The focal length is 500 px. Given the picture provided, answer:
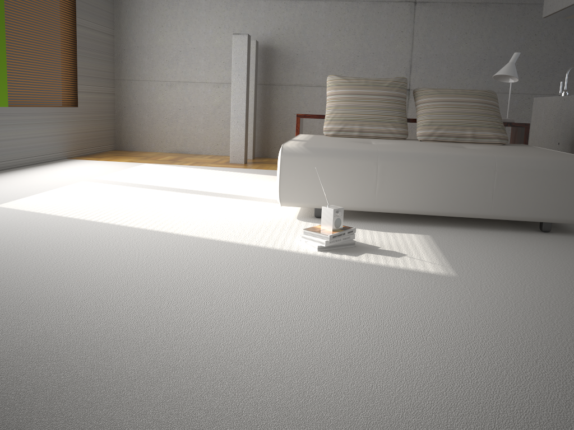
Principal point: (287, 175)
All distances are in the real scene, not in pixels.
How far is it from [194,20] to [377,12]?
267 centimetres

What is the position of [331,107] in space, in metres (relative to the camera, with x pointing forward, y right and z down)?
(4.73, 0.43, -0.65)

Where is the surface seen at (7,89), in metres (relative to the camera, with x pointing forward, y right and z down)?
(5.21, -2.94, -0.90)

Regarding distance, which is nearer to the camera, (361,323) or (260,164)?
(361,323)

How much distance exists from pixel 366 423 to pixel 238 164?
5425 mm

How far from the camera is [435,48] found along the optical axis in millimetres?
7025

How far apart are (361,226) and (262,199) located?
109 centimetres

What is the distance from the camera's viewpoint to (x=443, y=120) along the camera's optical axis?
4476 mm

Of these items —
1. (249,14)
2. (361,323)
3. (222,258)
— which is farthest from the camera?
(249,14)

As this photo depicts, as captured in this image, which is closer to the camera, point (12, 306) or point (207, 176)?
point (12, 306)

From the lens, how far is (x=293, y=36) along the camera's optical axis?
284 inches

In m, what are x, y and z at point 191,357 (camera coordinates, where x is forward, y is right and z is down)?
(1.55, -0.30, 0.57)

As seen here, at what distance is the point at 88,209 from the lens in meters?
3.54

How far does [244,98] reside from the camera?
647cm

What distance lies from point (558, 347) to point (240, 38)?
5447 mm

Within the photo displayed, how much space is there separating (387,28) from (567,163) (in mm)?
4332

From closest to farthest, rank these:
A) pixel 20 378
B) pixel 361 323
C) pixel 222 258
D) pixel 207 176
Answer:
pixel 20 378 < pixel 361 323 < pixel 222 258 < pixel 207 176

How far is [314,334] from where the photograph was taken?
1.74 m

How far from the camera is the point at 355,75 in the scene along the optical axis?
23.6 ft

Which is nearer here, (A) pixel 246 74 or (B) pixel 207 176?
(B) pixel 207 176

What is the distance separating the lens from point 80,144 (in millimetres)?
6738

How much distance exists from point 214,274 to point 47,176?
11.0ft

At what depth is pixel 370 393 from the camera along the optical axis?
1390mm
